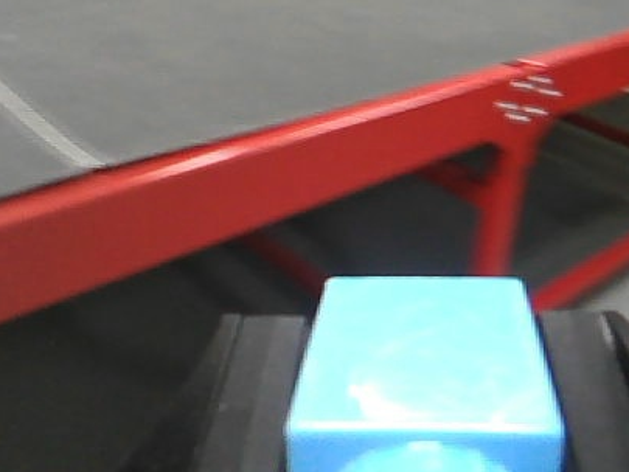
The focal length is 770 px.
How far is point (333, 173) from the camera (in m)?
0.81
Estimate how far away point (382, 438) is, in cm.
8.7
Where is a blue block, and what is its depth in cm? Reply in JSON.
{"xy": [426, 423], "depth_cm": 8.8}
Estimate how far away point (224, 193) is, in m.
0.75
